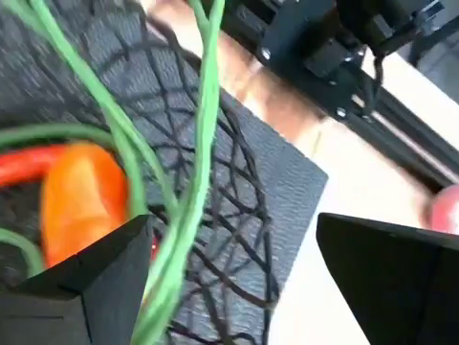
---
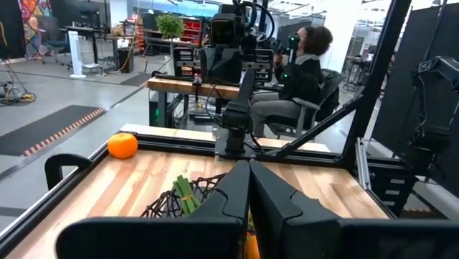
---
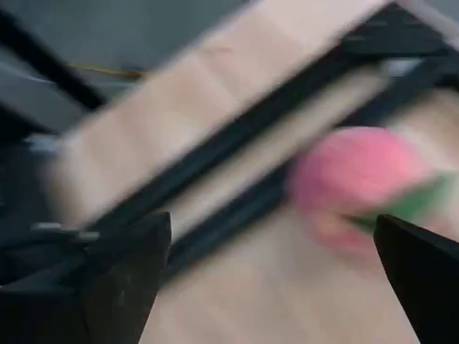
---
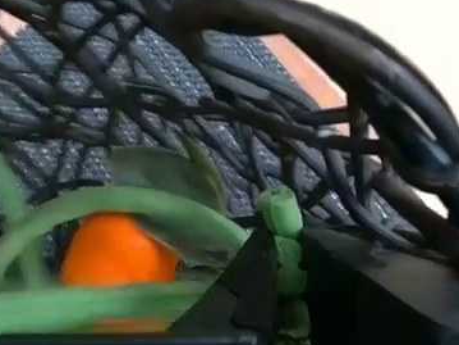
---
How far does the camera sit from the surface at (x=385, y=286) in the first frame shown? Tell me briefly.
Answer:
About 73 mm from the camera.
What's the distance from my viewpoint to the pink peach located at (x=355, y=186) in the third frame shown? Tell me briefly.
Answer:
It's about 159 mm away.
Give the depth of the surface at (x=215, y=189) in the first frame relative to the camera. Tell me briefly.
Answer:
Looks like 278 mm.
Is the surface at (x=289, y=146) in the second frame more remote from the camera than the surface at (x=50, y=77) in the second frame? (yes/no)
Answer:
No
